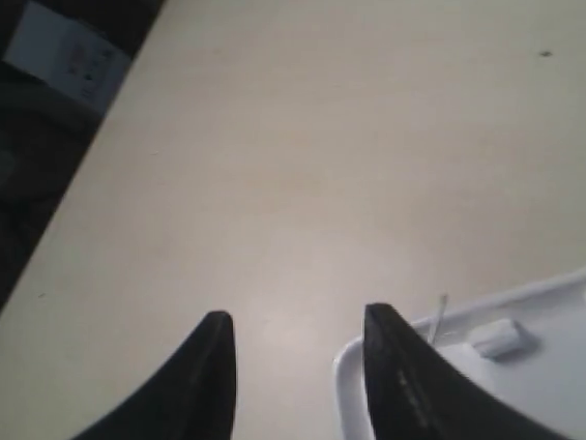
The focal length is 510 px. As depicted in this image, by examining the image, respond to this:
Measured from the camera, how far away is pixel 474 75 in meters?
0.413

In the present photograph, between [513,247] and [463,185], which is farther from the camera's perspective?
[463,185]

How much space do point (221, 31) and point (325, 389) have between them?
0.530 metres

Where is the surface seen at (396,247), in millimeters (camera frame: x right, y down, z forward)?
(78, 21, 386)

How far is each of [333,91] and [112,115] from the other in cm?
43.3

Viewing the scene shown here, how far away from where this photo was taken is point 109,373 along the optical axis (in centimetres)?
52.0

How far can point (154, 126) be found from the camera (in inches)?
27.43

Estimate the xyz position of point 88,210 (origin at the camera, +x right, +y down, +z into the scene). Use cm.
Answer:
(-27.8, -1.3, 69.8)

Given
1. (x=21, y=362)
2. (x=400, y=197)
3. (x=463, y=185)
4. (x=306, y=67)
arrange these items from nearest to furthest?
(x=463, y=185), (x=400, y=197), (x=306, y=67), (x=21, y=362)

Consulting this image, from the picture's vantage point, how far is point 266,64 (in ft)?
1.980

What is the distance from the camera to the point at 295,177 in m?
0.487

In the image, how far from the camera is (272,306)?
1.418 ft

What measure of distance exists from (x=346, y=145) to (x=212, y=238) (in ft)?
0.542

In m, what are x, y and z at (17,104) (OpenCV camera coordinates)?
(-1.052, -0.443, 1.958)

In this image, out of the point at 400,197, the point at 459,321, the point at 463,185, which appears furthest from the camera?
the point at 400,197

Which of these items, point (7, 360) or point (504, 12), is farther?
point (7, 360)

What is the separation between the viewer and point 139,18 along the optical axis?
1822 mm

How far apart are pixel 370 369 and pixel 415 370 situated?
0.025 metres

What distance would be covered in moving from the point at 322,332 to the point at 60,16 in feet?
5.078

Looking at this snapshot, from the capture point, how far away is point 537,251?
0.323 m

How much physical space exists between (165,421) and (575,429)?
0.272 m

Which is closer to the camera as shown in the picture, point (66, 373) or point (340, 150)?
point (340, 150)

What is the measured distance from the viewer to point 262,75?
23.63 inches
